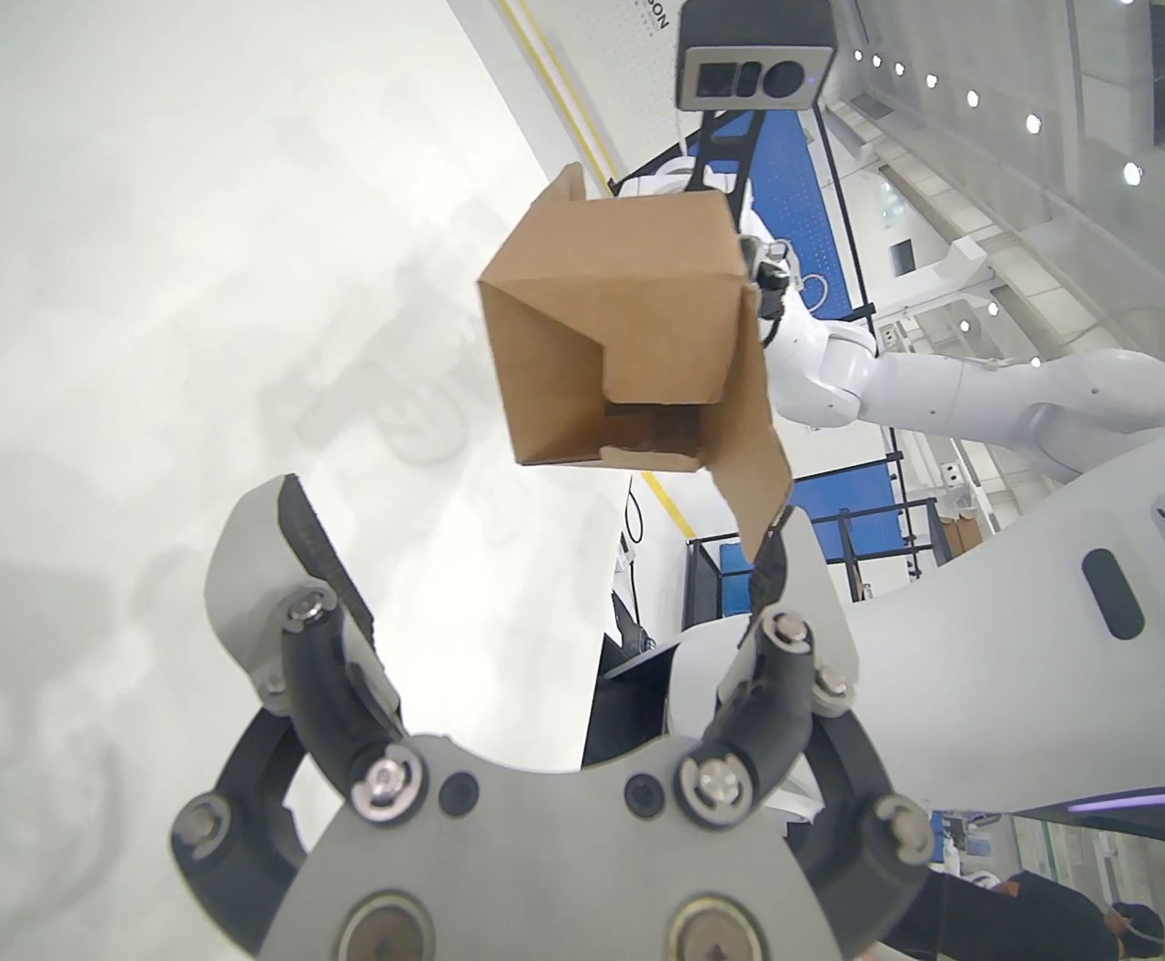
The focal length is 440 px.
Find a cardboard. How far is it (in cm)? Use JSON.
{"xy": [621, 311], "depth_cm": 13.1}
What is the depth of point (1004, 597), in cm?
33.9
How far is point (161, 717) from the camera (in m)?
0.165
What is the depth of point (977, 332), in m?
4.236
